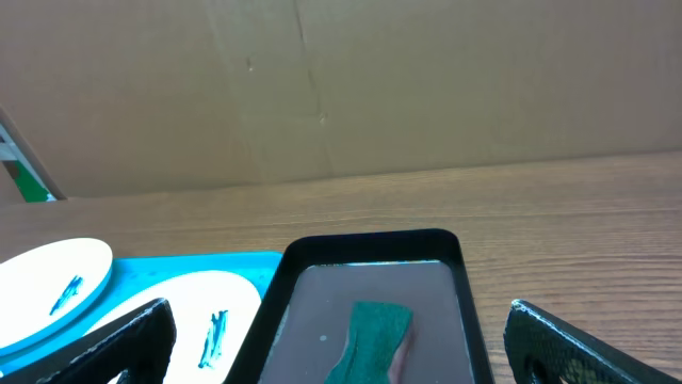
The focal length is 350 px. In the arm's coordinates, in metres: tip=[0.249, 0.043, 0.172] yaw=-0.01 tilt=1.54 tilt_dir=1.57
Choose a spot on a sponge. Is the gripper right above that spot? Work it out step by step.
Sponge: pixel (373, 336)
Going straight down, the gripper lands: below the picture
Offset right in the picture ≈ 0.002 m
Offset up in the picture ≈ 0.126 m
Picture right, in the arm's axes = (cos(yaw), sin(yaw)) = (cos(-0.01), sin(-0.01)) = (1.000, -0.010)
Picture up, in the arm's axes = (-sin(yaw), cos(yaw)) = (0.010, 1.000)
Move = offset right · picture right + offset up · picture up = 0.002 · (1.000, -0.010) + 0.126 · (0.010, 1.000) = (0.003, 0.126) m
Target = tip + move = (0.249, 0.043) + (0.003, 0.126) = (0.252, 0.169) m
Length of the move = √(0.003² + 0.126²) = 0.126 m
Lined up (within 0.02 m)? 0.126 ≥ 0.02, so no
